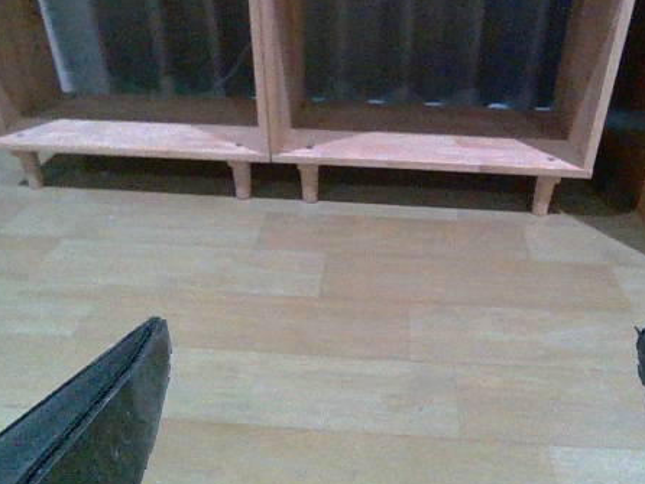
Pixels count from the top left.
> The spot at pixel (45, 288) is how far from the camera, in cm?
96.8
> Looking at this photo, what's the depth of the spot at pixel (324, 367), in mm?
809
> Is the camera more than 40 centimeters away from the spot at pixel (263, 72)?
Yes.
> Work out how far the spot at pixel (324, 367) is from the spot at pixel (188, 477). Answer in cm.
22.4
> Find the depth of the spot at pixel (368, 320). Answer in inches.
34.9
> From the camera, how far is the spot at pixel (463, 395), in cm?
76.3
